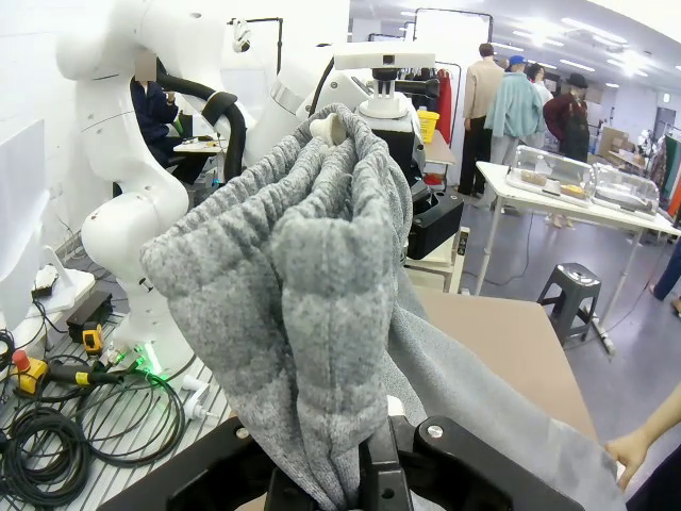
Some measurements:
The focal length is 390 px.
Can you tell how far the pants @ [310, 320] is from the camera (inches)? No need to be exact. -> About 3 inches
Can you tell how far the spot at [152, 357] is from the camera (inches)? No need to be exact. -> About 29 inches
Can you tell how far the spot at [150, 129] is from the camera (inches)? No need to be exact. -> About 100 inches
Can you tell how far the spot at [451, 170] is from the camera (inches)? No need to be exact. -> About 176 inches
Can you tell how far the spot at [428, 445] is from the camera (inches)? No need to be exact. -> About 4 inches
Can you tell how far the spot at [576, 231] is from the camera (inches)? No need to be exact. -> About 142 inches
